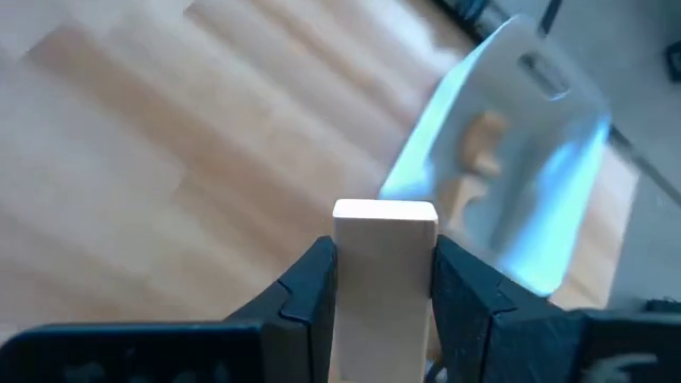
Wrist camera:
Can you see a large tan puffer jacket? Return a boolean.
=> false
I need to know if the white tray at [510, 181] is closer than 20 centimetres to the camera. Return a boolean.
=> false
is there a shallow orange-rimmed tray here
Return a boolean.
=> false
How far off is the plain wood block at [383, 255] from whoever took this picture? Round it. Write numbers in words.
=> ten centimetres
